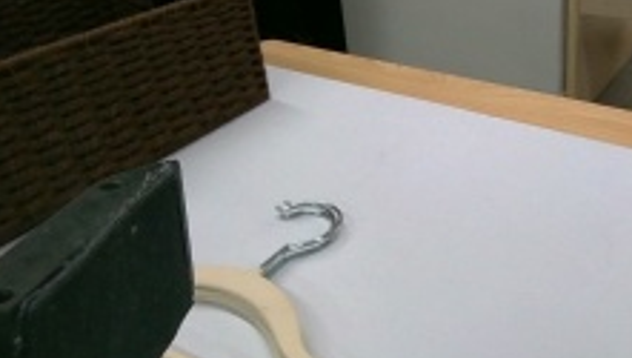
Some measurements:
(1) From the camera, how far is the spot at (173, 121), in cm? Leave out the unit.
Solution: 55.5
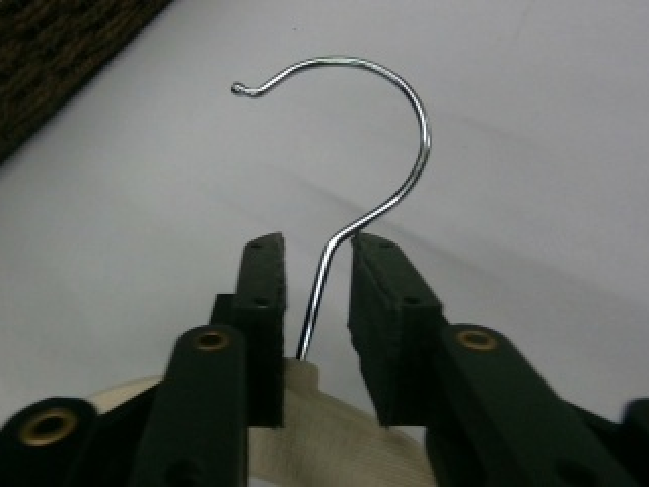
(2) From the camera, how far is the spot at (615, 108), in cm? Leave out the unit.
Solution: 16.6
